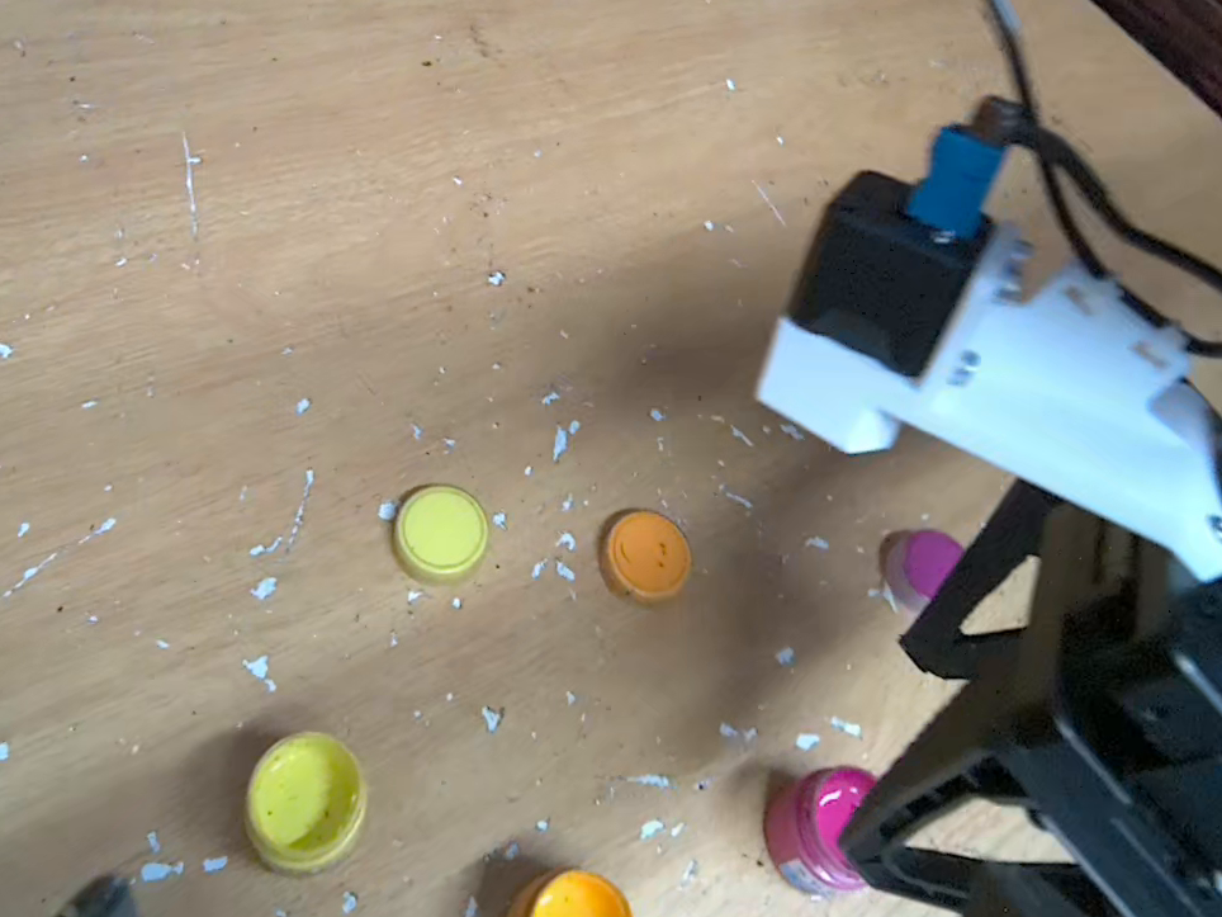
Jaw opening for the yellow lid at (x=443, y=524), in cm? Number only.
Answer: 3.3
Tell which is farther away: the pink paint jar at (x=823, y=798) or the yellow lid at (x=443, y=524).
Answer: yellow lid
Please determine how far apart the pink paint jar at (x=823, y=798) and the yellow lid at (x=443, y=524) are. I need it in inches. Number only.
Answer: 5.8
